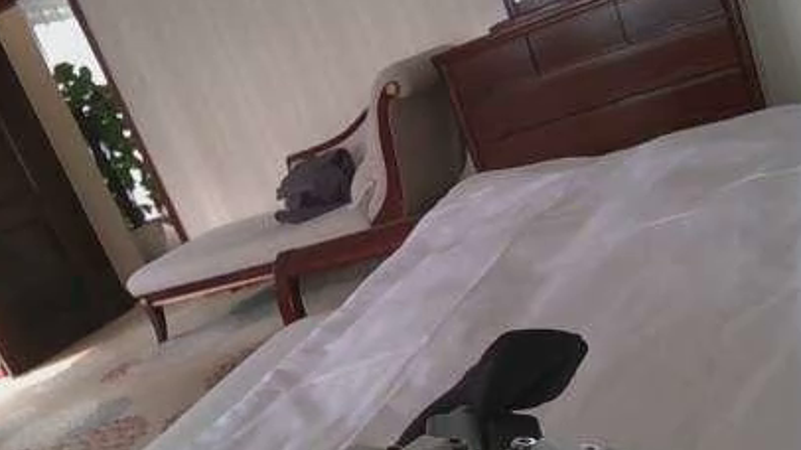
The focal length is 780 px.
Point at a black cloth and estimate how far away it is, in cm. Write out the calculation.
Position in the image: (316, 184)
Opposite edges: (283, 198), (355, 170)
Apparent size = sqrt((355 - 283)^2 + (198 - 170)^2) = 77 px
True size ≈ 35.7 cm
Distance from the camera = focal length * true size / apparent size = 780 * 35.7 / 77 = 361.6 cm
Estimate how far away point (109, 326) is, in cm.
478.3
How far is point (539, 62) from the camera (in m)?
2.987
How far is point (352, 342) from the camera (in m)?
0.998
